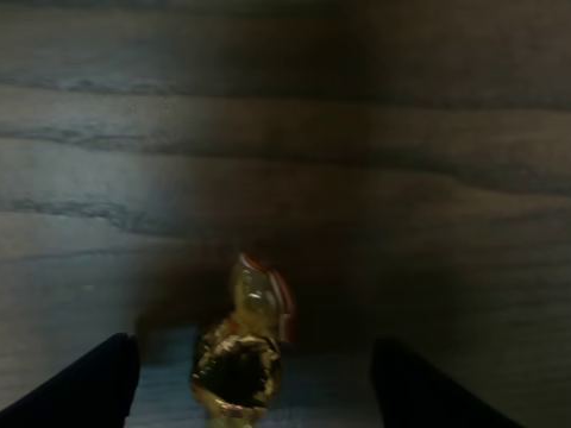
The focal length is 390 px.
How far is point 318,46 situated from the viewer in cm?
8.9

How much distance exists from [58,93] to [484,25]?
0.098 m

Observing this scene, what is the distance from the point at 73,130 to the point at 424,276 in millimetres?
92

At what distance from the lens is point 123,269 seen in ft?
0.303

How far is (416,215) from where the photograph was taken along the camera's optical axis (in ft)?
0.324

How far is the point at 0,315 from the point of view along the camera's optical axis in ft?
0.299

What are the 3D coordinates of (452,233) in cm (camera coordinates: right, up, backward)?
(4.2, -0.5, -10.1)

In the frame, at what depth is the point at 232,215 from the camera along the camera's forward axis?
9.3 cm

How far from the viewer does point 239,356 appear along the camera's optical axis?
8.3 cm

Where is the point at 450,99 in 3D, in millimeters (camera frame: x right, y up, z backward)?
(38, 27, -94)

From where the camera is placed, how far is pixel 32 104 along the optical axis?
84 millimetres

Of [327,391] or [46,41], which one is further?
[327,391]

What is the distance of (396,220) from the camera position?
98 millimetres

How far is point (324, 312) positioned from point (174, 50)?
72mm

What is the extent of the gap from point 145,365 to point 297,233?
2.05 inches

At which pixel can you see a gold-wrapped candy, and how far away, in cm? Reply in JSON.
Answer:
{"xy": [240, 346], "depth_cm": 8.3}
